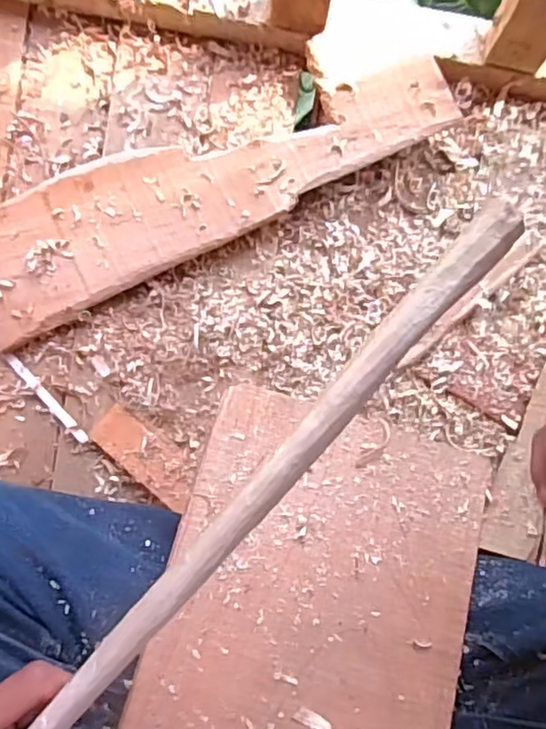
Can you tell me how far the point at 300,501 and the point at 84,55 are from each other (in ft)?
1.594

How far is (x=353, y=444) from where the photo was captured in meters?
0.429

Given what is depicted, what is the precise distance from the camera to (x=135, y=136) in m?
0.625

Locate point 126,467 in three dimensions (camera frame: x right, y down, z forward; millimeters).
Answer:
(-136, 101, 561)

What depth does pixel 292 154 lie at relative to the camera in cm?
59.5

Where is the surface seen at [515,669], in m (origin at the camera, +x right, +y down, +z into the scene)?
(0.158, 0.204, 0.392)

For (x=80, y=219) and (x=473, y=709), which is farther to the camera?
(x=80, y=219)

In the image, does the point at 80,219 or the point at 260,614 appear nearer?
the point at 260,614

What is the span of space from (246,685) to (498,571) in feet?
0.687

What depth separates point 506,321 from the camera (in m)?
0.615

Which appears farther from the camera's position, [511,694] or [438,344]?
[438,344]

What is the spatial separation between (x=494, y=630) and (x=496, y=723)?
58mm

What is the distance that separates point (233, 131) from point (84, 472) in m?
0.356

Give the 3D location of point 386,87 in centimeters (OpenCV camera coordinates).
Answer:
(10.1, -24.1, 60.8)

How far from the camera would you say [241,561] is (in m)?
0.384

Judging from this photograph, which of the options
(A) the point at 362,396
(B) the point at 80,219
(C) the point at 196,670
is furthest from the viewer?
(B) the point at 80,219

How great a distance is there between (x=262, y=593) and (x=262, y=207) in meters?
0.353

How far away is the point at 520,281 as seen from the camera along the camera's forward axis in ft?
2.040

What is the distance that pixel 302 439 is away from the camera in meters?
0.214

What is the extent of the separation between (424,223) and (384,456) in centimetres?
29.2

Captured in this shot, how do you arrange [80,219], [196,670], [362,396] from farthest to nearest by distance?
[80,219] > [196,670] > [362,396]

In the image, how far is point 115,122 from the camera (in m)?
0.626

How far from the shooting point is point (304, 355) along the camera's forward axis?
60.0 centimetres
